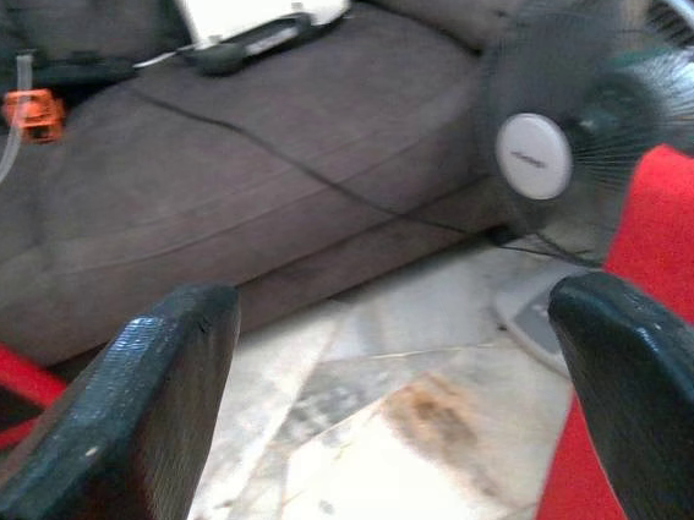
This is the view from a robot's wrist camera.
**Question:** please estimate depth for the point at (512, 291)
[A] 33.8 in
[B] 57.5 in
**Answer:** A

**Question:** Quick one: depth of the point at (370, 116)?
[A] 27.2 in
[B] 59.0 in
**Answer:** A

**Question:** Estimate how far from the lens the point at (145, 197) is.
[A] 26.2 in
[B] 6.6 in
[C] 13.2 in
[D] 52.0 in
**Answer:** A

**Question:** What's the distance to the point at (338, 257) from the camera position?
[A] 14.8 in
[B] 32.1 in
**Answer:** B

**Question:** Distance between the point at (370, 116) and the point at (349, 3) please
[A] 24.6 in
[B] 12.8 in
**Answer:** B

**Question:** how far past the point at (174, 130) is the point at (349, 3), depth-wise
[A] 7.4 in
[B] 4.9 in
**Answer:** A

